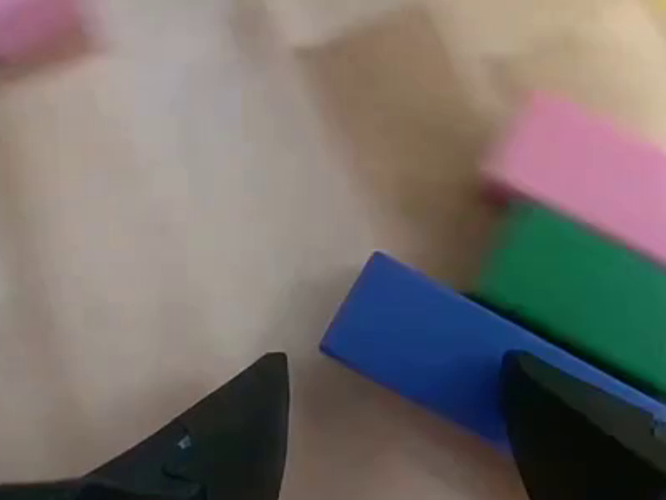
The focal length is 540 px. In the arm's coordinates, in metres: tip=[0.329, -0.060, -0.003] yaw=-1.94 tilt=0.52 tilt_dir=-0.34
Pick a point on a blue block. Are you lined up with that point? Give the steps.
Blue block: pixel (447, 357)
Spot straight below the gripper: (409, 374)
Gap right in the image ≈ 0.007 m
Gap up in the image ≈ 0.003 m
Image right, in the arm's axes = (cos(yaw), sin(yaw)) = (cos(-1.94), sin(-1.94)) = (-0.361, -0.933)
Image up, in the arm's axes = (-sin(yaw), cos(yaw)) = (0.933, -0.361)
Move = gap right · image right + gap up · image up = 0.007 · (-0.361, -0.933) + 0.003 · (0.933, -0.361) = (0.000, -0.008) m
Goal = tip + move = (0.329, -0.060) + (0.000, -0.008) = (0.329, -0.068) m
Length of the move = √(0.000² + (-0.008)²) = 0.008 m
Lined up (within 0.02 m)? 0.008 < 0.02, so yes
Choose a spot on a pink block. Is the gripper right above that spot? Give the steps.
Pink block: pixel (648, 200)
Spot straight below the gripper: (409, 374)
Gap right in the image ≈ 0.045 m
Gap up in the image ≈ 0.033 m
Image right, in the arm's axes = (cos(yaw), sin(yaw)) = (cos(-1.94), sin(-1.94)) = (-0.361, -0.933)
Image up, in the arm's axes = (-sin(yaw), cos(yaw)) = (0.933, -0.361)
Move = gap right · image right + gap up · image up = 0.045 · (-0.361, -0.933) + 0.033 · (0.933, -0.361) = (0.015, -0.054) m
Goal = tip + move = (0.329, -0.060) + (0.015, -0.054) = (0.344, -0.114) m
Length of the move = √(0.015² + (-0.054)²) = 0.056 m
Lined up (within 0.02 m)? 0.056 ≥ 0.02, so no
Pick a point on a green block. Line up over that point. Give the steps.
Green block: pixel (648, 323)
Spot straight below the gripper: (409, 374)
Gap right in the image ≈ 0.043 m
Gap up in the image ≈ 0.009 m
Image right, in the arm's axes = (cos(yaw), sin(yaw)) = (cos(-1.94), sin(-1.94)) = (-0.361, -0.933)
Image up, in the arm's axes = (-sin(yaw), cos(yaw)) = (0.933, -0.361)
Move = gap right · image right + gap up · image up = 0.043 · (-0.361, -0.933) + 0.009 · (0.933, -0.361) = (-0.007, -0.043) m
Goal = tip + move = (0.329, -0.060) + (-0.007, -0.043) = (0.322, -0.103) m
Length of the move = √((-0.007)² + (-0.043)²) = 0.044 m
Lined up already (within 0.02 m)? 0.044 ≥ 0.02, so no
